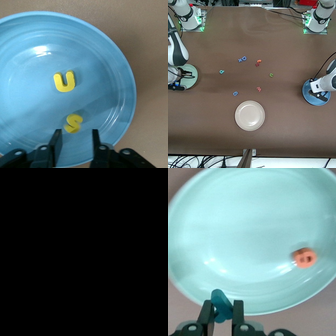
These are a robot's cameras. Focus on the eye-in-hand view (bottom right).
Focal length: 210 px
Input: What's the grasp width for the teal letter at (221, 304), in mm?
Output: Approximately 12 mm.
Input: Camera distance of the green plate at (226, 214), in mm?
Output: Maybe 212 mm.
Input: The teal letter at (221, 304) length, in mm?
Output: Probably 23 mm.
